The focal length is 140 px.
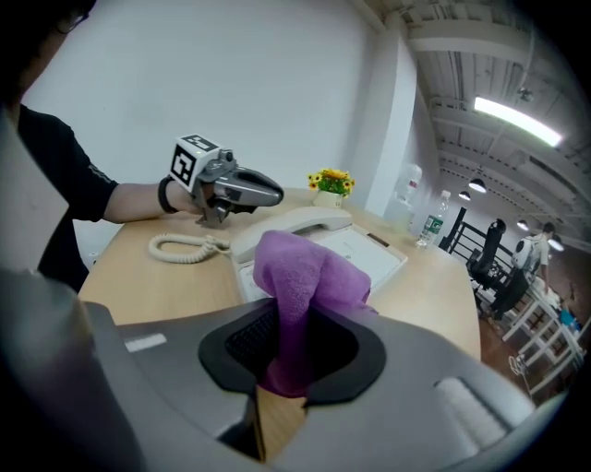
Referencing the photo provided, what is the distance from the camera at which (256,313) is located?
2.89 inches

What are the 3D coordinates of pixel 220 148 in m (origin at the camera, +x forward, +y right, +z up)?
(0.212, -0.139, 0.152)

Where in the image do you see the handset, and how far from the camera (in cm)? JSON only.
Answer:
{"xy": [290, 225], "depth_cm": 18.1}

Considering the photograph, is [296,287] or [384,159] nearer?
[296,287]

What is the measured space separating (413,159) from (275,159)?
2874mm

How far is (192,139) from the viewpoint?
17.2 centimetres

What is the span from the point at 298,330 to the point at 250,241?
11.6 cm

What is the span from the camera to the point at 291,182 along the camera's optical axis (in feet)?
3.01

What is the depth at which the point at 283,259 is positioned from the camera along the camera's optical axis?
0.10m

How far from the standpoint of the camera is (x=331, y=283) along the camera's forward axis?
99mm

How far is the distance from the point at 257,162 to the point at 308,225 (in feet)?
2.32

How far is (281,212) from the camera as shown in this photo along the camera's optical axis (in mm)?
442

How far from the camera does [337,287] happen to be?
9.9 centimetres

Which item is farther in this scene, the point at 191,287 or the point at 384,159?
the point at 384,159

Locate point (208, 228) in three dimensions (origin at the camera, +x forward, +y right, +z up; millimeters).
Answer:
(267, -188, 9)

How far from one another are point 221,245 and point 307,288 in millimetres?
178

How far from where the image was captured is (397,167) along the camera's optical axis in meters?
1.16

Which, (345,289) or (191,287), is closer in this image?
(345,289)
